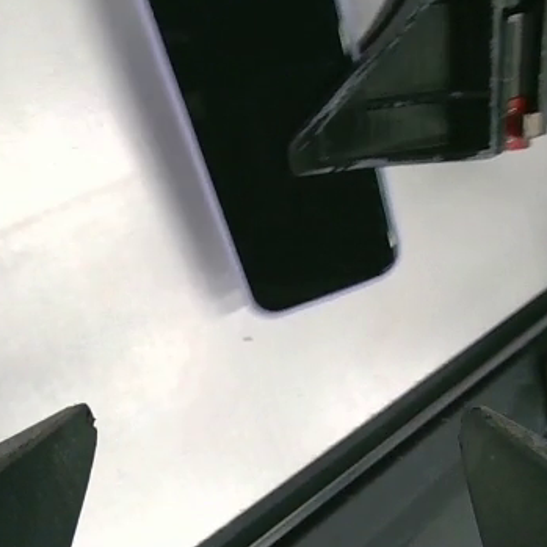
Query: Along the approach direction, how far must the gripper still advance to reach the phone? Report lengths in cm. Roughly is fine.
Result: 16 centimeters
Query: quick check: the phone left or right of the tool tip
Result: Left
